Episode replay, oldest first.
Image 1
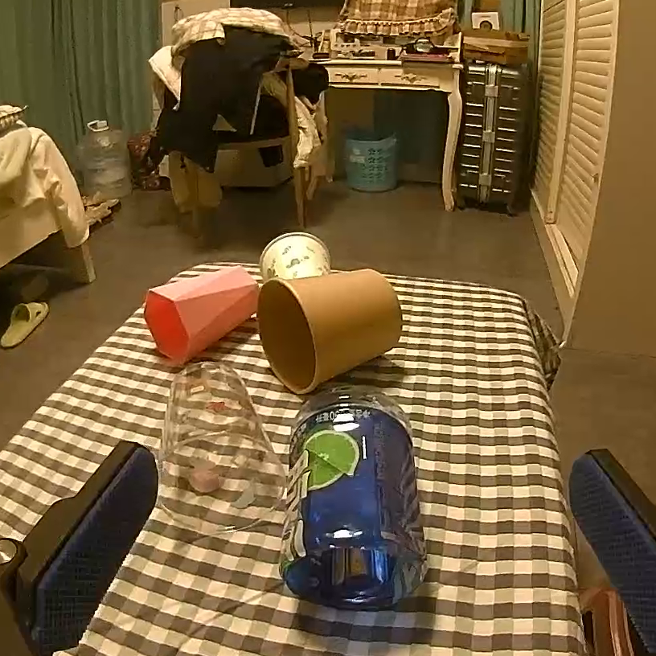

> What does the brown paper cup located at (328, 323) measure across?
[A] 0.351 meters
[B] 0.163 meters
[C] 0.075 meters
C
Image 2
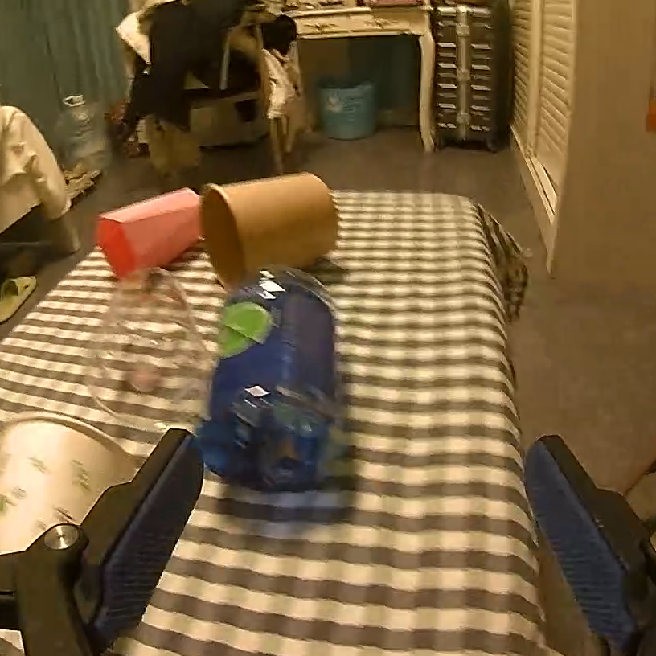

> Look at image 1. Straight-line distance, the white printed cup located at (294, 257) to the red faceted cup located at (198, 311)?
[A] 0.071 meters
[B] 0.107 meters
B
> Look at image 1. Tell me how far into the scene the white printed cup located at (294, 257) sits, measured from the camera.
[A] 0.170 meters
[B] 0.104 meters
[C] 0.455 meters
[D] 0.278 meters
C
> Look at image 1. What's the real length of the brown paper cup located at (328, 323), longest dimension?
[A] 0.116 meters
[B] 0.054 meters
A
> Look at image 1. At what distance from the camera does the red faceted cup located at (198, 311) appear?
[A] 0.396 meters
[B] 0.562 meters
A
